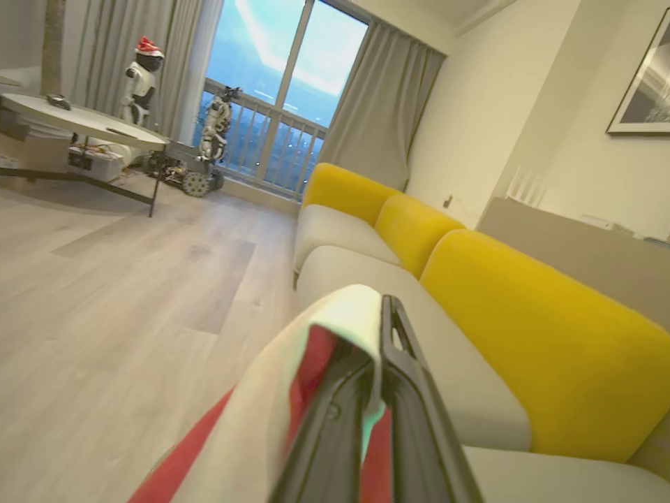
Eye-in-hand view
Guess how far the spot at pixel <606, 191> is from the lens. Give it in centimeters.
153.1 cm or so.
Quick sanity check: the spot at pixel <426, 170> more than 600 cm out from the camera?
No
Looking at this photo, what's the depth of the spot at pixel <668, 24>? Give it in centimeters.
Roughly 145.7 cm.
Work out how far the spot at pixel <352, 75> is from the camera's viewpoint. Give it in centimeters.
Roughly 349.7 cm from the viewpoint.
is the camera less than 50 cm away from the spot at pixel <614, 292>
No
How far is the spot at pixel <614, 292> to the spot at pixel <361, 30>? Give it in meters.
Straight line: 3.576 m.
